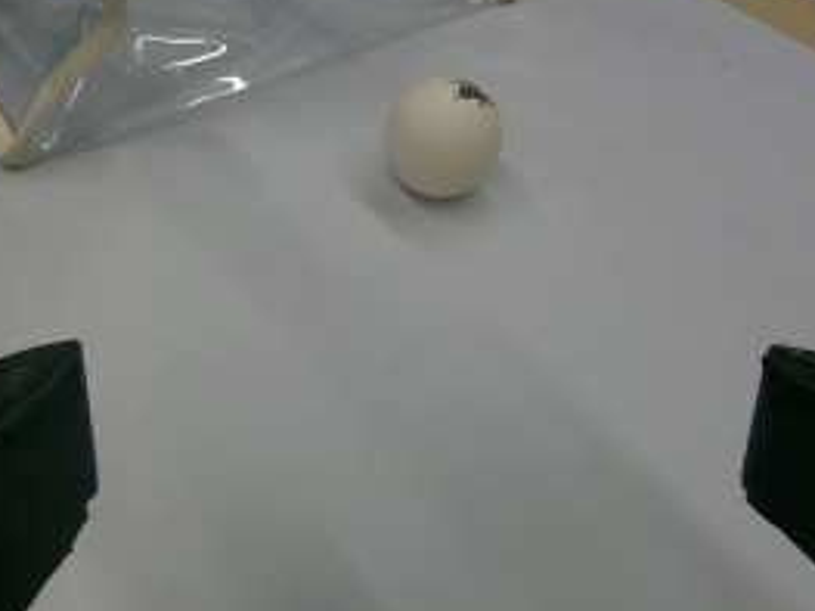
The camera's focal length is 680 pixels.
Looking at the ping-pong ball, how wide is it, in mm? Digits only.
39
Is the bag nearer the camera than the ping-pong ball, or is it the reverse?
ping-pong ball
What's the length of the vector from the ping-pong ball @ (441, 128) to the bag @ (147, 29), in mm? Digits only.
161
